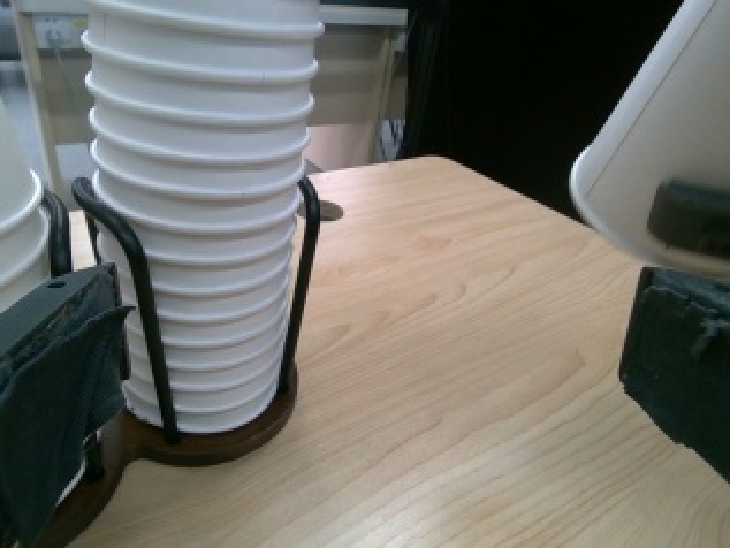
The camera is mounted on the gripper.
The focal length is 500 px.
Query: How far does the camera sit from the surface at <21, 24> in inches?
Result: 46.8 in
Query: For this image, determine the depth of the surface at <512, 364>. Use inches.
Result: 13.5 in
Query: What is the distance between the camera and the surface at <229, 404> in inches?
Result: 9.4 in
Query: Depth to the surface at <49, 399>, please. Use inches.
Result: 2.5 in
Query: Tell me: the surface at <17, 526> or the surface at <54, 189>, which is nearer the camera?
Result: the surface at <17, 526>
Query: At what distance from the camera does the surface at <206, 528> appear in inches?
Result: 8.5 in
